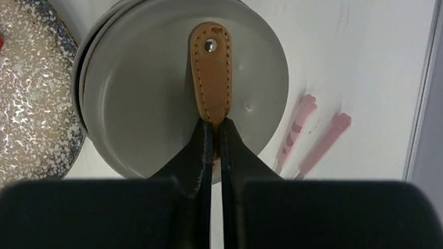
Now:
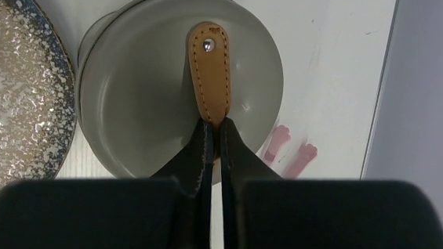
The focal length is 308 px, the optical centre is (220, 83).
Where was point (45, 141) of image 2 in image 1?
[66, 120]
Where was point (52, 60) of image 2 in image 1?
[61, 45]
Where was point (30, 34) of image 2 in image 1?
[39, 21]
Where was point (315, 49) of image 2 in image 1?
[343, 9]
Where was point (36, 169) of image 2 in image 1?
[62, 146]
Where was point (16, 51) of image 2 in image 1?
[29, 39]
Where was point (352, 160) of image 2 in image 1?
[397, 128]
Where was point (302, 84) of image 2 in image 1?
[329, 48]
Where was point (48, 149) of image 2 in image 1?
[70, 128]
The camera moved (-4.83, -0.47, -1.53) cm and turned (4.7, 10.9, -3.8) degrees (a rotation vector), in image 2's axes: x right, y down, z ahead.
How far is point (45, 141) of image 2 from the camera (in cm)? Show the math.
In image 1: (66, 120)
Lens distortion: small
With the camera's turn undone = (66, 120) rotated by (-4.7, -10.9, 3.8) degrees = (-22, 139)
Parallax in x = -22 - 45 = -67 px
Pixels from centre = -22 - 220 = -242 px
Depth = (focal length * move right - pixels from centre * move ahead) / parallax = (308 * (-4.83) - (-242) * (-1.53)) / (-67) = (-1487.64 - 370.26) / (-67) = -1857.9 / (-67) = 27.7 cm
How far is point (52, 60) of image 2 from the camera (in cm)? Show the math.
In image 1: (61, 45)
Lens distortion: small
With the camera's turn undone = (61, 45) rotated by (-4.7, -10.9, 3.8) degrees = (-18, 53)
Parallax in x = -18 - 52 = -70 px
Pixels from centre = -18 - 220 = -238 px
Depth = (focal length * move right - pixels from centre * move ahead) / parallax = (308 * (-4.83) - (-238) * (-1.53)) / (-70) = (-1487.64 - 364.14) / (-70) = -1851.78 / (-70) = 26.5 cm
